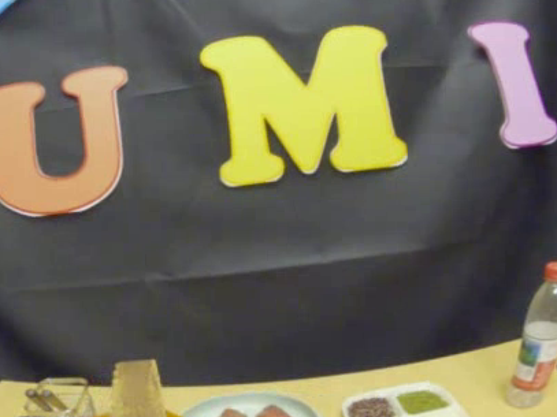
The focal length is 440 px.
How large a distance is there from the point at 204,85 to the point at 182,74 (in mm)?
49

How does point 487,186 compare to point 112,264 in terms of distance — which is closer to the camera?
point 112,264

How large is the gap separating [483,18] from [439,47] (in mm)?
160

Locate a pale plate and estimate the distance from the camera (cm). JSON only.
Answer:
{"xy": [214, 412], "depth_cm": 57.7}

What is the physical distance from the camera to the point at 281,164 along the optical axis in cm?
81.7

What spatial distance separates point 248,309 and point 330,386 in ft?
0.768

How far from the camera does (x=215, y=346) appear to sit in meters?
0.806

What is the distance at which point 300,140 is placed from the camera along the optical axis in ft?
2.684

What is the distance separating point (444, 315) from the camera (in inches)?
33.36

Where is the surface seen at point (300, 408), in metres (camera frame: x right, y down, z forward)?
(0.048, 0.323, 0.574)

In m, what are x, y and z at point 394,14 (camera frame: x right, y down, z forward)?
(0.269, -0.450, 0.809)

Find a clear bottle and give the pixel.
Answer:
[539,337]

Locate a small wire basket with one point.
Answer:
(62, 405)

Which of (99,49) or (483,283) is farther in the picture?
(483,283)

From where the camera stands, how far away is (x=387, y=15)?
80.8cm

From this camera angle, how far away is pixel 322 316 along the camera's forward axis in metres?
0.823

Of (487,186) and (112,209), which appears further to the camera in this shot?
(487,186)

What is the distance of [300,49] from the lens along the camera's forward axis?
0.803m

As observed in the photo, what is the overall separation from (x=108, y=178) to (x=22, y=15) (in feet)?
1.492

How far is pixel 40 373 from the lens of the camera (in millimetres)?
759
